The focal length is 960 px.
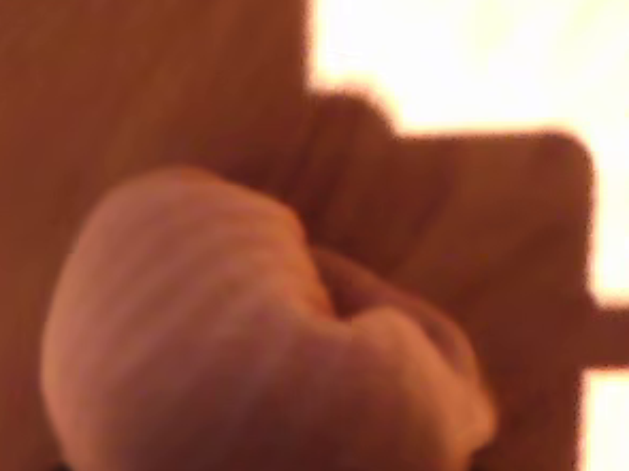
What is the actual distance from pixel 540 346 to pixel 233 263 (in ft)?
0.197

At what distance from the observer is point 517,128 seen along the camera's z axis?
5.15 inches

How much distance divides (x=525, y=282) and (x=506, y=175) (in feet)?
0.050

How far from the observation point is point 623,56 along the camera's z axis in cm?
12.9

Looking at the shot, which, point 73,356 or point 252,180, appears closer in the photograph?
point 73,356

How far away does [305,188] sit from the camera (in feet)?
0.433

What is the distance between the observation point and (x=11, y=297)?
0.443 feet

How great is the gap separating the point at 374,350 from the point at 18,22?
7.0cm

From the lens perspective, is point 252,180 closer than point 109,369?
No

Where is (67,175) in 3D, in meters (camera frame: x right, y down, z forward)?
(-0.034, -0.008, 0.131)

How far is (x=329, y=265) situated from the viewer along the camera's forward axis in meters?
0.130

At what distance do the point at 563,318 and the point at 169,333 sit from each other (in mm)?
68

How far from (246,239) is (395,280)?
0.137 feet

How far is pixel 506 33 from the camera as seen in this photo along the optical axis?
128mm

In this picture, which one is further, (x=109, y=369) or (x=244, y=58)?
(x=244, y=58)

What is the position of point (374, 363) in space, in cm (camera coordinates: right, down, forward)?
(0.5, 1.2, 8.8)

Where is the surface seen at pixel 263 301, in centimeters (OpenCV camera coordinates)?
(-0.5, 0.6, 9.1)

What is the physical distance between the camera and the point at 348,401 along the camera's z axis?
3.36 inches

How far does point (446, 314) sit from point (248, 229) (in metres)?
0.046

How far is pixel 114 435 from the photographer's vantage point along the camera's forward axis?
88 millimetres

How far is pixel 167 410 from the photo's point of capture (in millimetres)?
85
